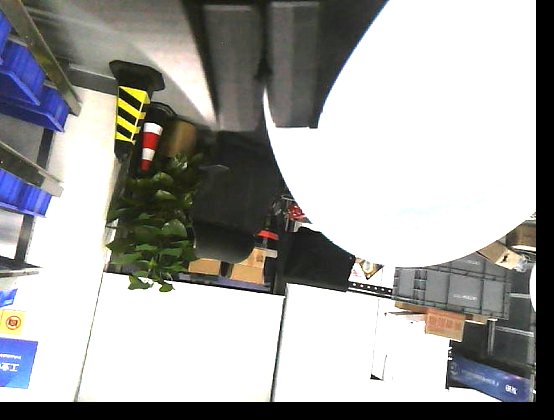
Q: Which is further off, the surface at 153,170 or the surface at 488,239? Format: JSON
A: {"value": "surface at 153,170"}
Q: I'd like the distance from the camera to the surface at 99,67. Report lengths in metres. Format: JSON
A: {"value_m": 2.55}
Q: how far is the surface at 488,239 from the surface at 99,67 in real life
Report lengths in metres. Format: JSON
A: {"value_m": 2.77}
